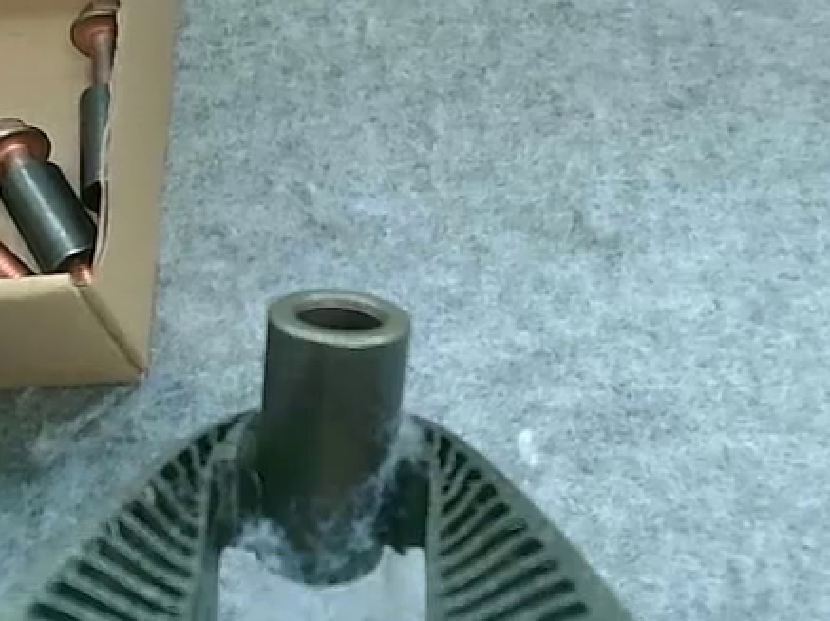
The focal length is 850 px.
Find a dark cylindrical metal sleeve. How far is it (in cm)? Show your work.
Position in the image: (48, 213)
Edge pixels: (19, 231), (77, 198)
Span in pixels = sqrt((77 - 19)**2 + (231 - 198)**2) = 67 px
True span ~ 1.7 cm
Distance from the camera = focal length * true span / span in pixels = 850 * 1.7 / 67 = 21.6 cm
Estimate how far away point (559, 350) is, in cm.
21.8
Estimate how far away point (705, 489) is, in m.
0.20
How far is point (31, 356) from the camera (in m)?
0.20
